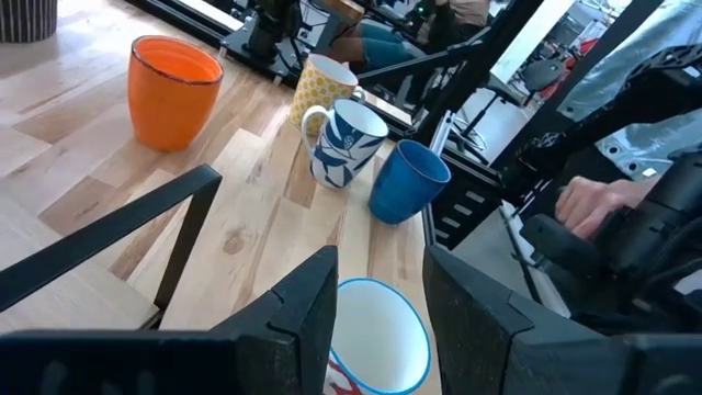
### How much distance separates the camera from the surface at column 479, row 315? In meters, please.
0.069

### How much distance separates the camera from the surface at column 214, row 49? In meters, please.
0.644

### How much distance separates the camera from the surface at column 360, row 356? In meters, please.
0.225

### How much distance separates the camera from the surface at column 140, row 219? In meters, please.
0.133

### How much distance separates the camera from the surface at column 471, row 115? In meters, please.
3.571

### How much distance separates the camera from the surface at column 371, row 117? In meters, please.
0.488

